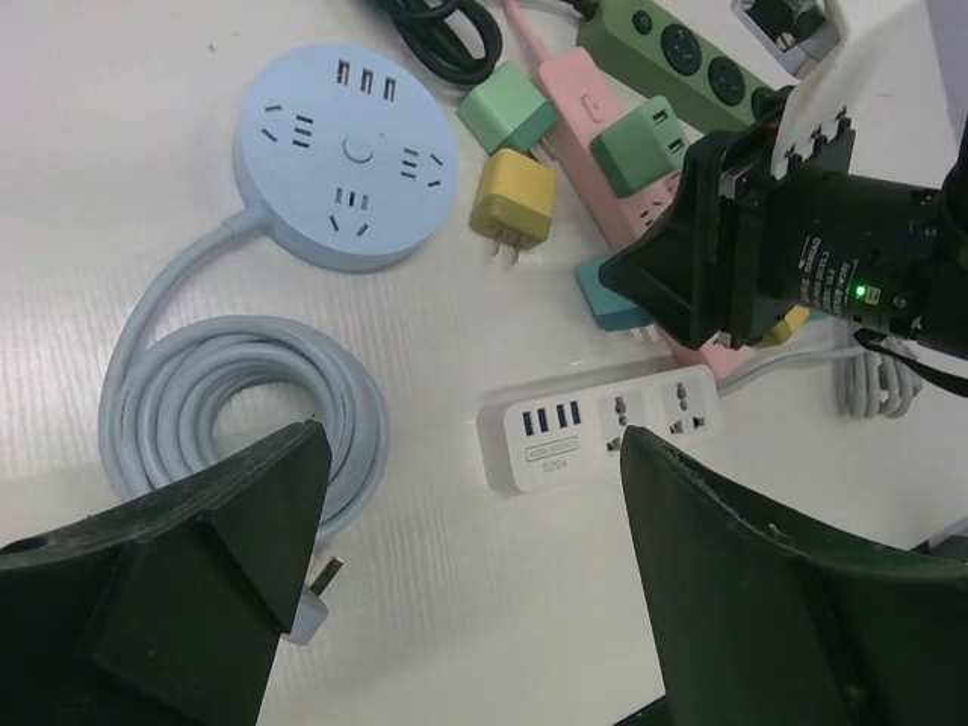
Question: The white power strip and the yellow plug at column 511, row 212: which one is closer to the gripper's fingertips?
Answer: The white power strip

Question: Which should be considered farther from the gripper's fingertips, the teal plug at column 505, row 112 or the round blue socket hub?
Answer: The teal plug

